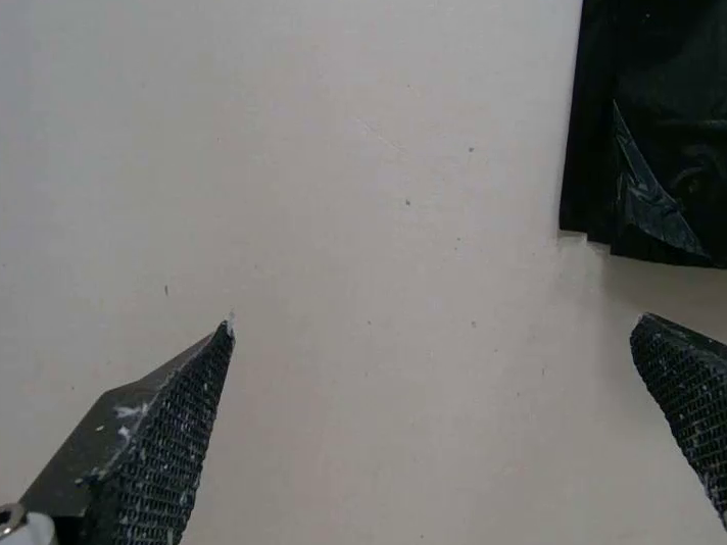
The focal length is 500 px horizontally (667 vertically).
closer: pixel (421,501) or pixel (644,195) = Pixel (644,195).
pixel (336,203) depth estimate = 512 mm.
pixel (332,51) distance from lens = 486 mm.
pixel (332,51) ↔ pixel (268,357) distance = 249 mm.
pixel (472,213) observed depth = 495 mm.
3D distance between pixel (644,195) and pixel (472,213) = 154 mm.
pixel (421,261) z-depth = 510 mm.
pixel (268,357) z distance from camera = 552 mm.
